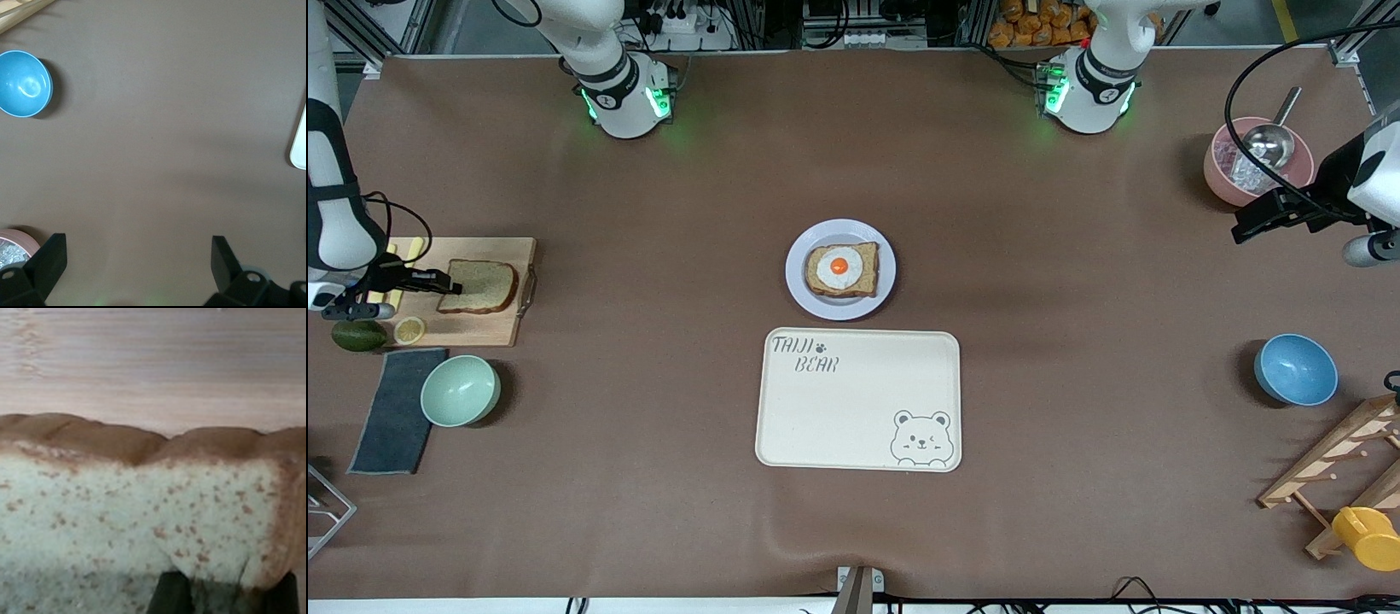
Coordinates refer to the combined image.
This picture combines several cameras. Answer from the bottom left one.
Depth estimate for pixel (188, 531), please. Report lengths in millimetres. around 150 millimetres
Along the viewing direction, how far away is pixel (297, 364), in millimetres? around 142 millimetres
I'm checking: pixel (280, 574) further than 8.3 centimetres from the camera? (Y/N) Y
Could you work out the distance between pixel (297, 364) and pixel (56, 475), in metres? around 0.067 metres
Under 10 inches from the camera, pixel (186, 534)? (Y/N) Y
